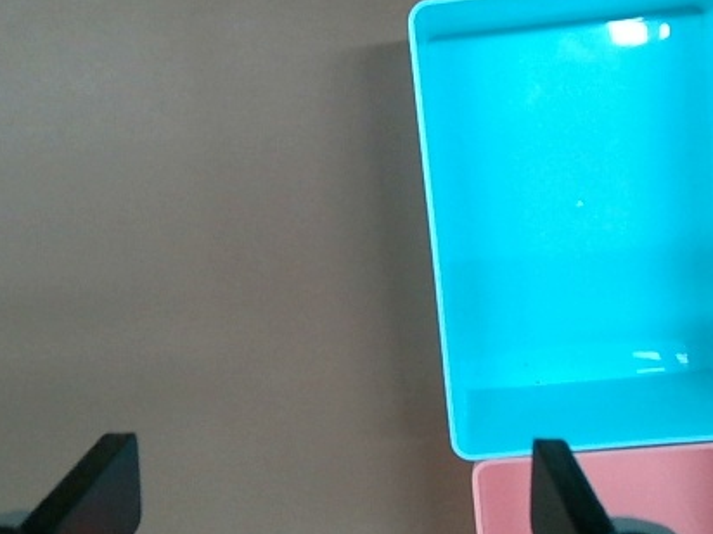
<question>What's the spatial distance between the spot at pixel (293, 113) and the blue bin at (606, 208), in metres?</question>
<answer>0.269 m</answer>
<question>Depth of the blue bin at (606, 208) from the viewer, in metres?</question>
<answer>0.538 m, roughly.</answer>
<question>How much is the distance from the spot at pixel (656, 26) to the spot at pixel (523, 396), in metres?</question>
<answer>Just about 0.318 m.</answer>
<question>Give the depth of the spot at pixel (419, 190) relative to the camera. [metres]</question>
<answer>Looks like 0.550 m.</answer>
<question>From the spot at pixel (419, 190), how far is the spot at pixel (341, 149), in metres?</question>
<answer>roughly 0.073 m</answer>
